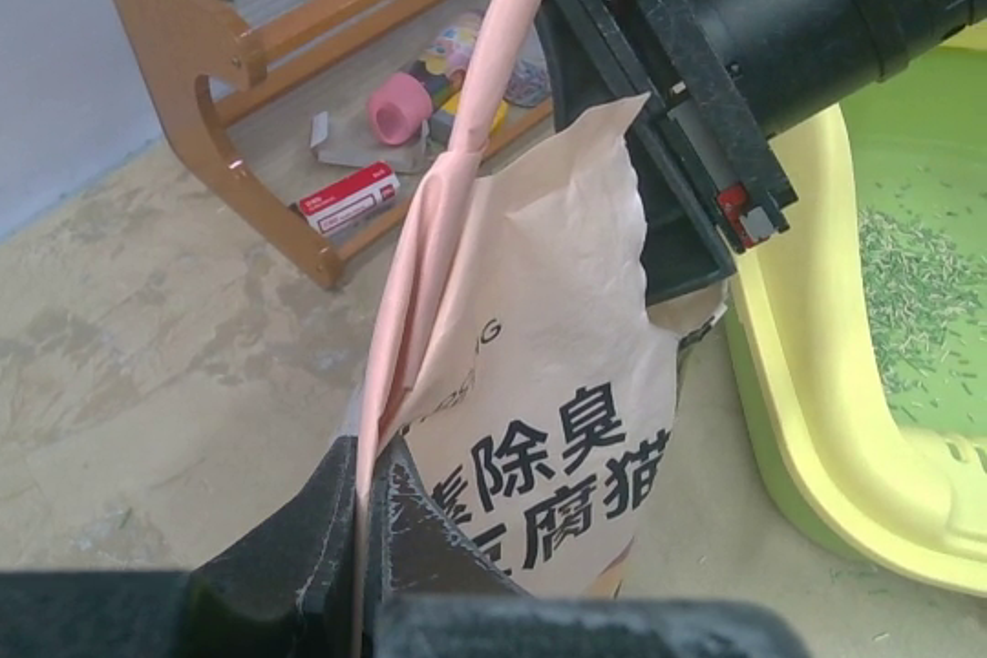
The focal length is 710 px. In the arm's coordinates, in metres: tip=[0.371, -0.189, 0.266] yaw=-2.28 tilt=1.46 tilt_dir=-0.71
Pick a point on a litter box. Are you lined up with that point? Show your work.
Litter box: at (870, 456)
Where the gripper would land if lowered vertically: (372, 454)
Gap right in the picture ≈ 0.199 m
Gap up in the picture ≈ 0.066 m
Picture right, in the arm's axes = (cos(yaw), sin(yaw)) = (cos(-2.28), sin(-2.28)) = (-0.651, -0.759)
Picture up, in the arm's axes = (-sin(yaw), cos(yaw)) = (0.759, -0.651)
Move = gap right × picture right + gap up × picture up = 0.199 × (-0.651, -0.759) + 0.066 × (0.759, -0.651) = (-0.079, -0.194) m
Target = tip + move = (0.371, -0.189) + (-0.079, -0.194) = (0.292, -0.383) m
Distance to move = √((-0.079)² + (-0.194)²) = 0.209 m
Lined up (within 0.02 m)? 0.209 ≥ 0.02, so no
